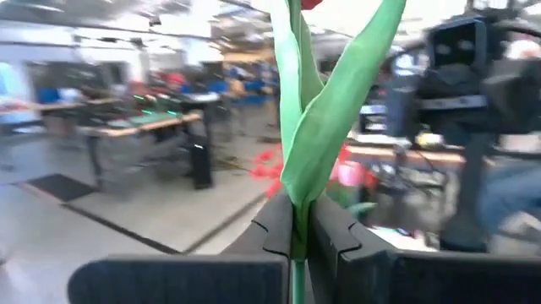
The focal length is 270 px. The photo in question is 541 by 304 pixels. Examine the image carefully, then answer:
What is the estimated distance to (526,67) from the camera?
216 millimetres

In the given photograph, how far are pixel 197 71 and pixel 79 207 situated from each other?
274.3 centimetres

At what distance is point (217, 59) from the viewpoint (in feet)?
16.846

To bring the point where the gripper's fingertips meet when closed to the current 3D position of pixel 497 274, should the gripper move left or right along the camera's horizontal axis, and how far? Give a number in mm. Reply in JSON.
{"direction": "right", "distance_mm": 19}

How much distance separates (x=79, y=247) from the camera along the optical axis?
240.7cm

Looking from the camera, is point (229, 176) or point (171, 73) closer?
point (229, 176)

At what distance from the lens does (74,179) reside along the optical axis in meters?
4.017

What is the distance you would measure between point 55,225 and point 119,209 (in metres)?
0.596

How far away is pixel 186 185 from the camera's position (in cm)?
362.2

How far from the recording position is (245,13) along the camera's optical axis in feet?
16.558

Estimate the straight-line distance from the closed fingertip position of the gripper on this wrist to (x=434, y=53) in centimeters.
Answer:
24.7

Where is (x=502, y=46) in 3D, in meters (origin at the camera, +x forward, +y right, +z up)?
(0.250, 0.212, 0.100)

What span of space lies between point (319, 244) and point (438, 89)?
0.852 feet

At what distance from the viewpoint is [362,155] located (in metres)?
1.674

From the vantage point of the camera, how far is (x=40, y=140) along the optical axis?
191.68 inches

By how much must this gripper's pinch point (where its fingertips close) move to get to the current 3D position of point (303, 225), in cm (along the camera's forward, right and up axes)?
(-2.1, 0.0, -0.4)

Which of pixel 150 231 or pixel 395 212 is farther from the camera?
pixel 150 231

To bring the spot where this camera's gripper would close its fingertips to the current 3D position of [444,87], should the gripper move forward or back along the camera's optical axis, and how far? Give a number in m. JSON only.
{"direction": "forward", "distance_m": 0.154}

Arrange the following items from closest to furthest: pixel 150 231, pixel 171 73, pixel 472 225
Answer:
pixel 472 225, pixel 150 231, pixel 171 73

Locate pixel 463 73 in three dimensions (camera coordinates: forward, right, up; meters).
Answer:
(0.255, 0.180, 0.076)

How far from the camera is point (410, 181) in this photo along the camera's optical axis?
2.479 meters

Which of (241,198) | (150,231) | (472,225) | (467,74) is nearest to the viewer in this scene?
(467,74)

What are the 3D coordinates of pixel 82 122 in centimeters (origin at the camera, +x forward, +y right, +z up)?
(346.0, -242.2, 40.1)

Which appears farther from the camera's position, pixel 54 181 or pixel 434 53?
pixel 54 181

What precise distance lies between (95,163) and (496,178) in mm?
3989

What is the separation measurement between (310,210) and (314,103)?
0.109 feet

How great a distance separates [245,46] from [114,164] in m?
3.225
